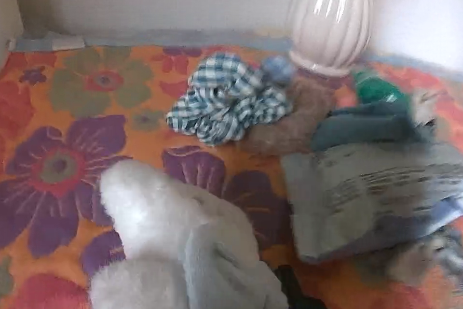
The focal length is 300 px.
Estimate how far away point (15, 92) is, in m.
0.195
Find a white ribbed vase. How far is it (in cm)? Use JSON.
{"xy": [330, 12], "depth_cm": 21.7}
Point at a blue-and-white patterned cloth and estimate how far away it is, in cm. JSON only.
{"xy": [247, 88], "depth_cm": 12.8}
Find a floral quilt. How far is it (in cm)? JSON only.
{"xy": [21, 232], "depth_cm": 13.6}
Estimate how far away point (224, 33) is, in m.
0.314
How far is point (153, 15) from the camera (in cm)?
31.0
